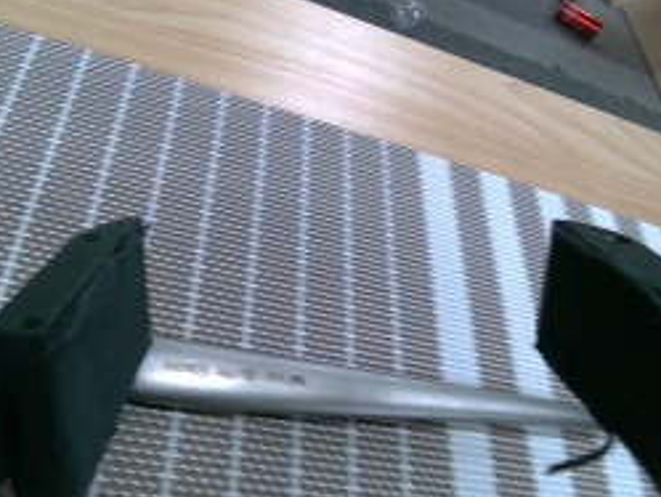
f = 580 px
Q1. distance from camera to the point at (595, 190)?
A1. 21 centimeters

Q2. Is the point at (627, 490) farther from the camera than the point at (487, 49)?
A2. no

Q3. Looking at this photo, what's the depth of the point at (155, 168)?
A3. 14 centimeters

